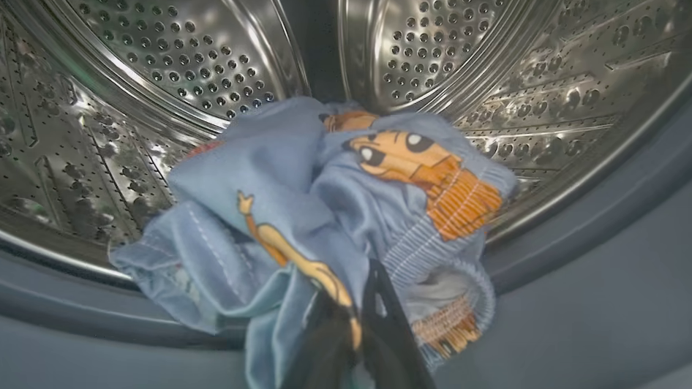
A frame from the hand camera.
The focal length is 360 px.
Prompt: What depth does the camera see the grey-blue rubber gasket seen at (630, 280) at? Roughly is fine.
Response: 117 mm

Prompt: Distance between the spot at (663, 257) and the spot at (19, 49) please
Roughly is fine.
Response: 425 mm

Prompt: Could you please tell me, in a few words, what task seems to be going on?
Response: Loading or unloading a washing machine

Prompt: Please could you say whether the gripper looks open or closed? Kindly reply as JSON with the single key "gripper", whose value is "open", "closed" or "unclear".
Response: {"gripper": "closed"}

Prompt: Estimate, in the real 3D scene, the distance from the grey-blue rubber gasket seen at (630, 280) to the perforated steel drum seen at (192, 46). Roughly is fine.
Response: 382 mm

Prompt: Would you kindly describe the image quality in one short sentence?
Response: The image is somewhat soft and blurry, especially around the gripper at the bottom.

